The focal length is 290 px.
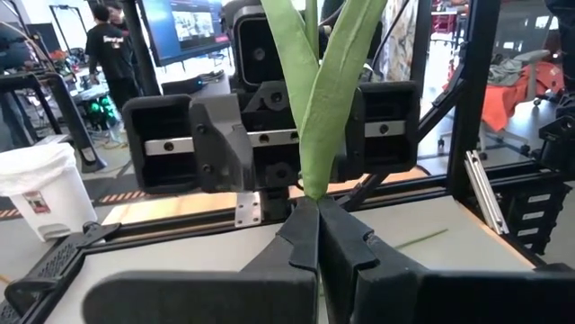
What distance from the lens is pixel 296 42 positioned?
9.5cm

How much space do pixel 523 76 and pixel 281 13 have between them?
2.66 meters

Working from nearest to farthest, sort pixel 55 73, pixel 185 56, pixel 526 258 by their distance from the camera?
pixel 526 258
pixel 185 56
pixel 55 73

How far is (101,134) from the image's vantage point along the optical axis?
3.79m

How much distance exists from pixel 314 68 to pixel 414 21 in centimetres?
408.4

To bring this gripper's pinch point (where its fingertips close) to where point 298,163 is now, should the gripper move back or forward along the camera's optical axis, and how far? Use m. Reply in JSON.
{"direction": "forward", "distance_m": 0.096}

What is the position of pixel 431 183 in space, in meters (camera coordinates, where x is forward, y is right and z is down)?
(0.598, 0.292, 0.038)

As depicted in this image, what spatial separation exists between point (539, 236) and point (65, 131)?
433.7 cm

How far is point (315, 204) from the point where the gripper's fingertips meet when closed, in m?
0.01

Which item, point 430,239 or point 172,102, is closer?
point 172,102

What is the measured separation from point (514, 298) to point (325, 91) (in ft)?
0.24

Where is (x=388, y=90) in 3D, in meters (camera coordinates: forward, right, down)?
(0.196, 0.067, -0.050)

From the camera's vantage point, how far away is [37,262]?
5.851 feet

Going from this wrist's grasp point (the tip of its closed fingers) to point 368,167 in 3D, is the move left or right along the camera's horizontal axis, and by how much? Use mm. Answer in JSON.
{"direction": "right", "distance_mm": 44}

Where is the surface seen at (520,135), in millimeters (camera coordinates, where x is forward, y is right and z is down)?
(2623, 2101, -268)

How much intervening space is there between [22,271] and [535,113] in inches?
178.13

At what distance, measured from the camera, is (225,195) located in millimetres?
652

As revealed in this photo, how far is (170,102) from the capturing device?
179 millimetres

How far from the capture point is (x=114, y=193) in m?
2.45

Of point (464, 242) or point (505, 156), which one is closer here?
point (464, 242)

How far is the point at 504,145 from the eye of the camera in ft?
8.13

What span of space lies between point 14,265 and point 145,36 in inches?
71.80

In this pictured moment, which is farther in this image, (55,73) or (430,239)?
(55,73)

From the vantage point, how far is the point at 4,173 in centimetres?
164.6

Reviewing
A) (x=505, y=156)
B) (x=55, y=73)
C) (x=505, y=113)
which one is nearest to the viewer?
(x=505, y=113)

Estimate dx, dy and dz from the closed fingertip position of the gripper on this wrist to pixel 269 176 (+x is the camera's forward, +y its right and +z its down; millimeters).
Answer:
(93, -24, -11)

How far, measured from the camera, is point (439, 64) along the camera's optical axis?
3.50m
